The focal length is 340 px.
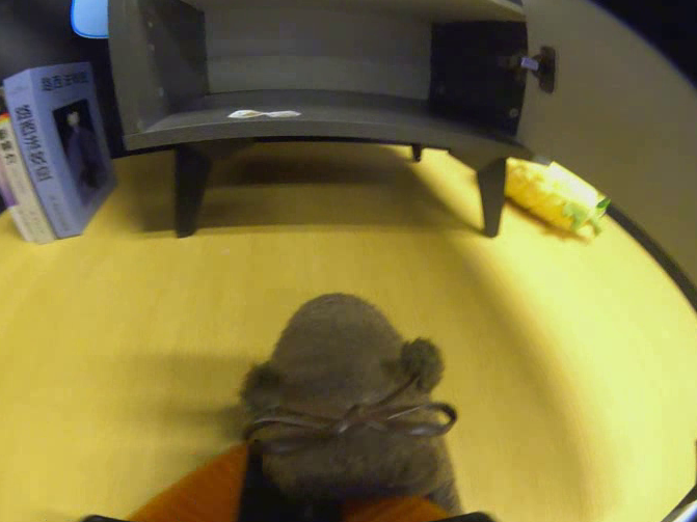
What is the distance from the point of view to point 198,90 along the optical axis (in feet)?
1.214

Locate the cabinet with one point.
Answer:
[321,37]

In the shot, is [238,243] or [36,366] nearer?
[36,366]

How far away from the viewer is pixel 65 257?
26.4 cm

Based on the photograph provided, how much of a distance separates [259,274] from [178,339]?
0.293 ft

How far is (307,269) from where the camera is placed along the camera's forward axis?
0.274m

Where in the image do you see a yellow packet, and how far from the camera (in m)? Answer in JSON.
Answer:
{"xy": [555, 195], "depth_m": 0.379}

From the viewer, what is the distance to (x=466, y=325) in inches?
9.49

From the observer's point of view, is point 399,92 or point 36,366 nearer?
point 36,366

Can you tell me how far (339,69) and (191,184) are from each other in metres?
0.346

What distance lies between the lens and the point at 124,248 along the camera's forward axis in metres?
0.282

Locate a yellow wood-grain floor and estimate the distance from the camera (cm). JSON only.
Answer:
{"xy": [51, 359], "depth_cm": 16.8}

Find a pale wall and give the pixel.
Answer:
(653,183)

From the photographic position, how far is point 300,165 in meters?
0.466

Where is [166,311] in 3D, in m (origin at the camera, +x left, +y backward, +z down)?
(0.132, -0.221, 0.040)

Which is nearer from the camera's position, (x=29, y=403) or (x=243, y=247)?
(x=29, y=403)

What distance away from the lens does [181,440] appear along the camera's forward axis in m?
0.143

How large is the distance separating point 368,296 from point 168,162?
431 millimetres

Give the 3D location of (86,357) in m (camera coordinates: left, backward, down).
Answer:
(0.181, -0.176, 0.072)

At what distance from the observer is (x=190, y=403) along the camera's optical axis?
6.46 inches

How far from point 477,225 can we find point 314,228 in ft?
0.606
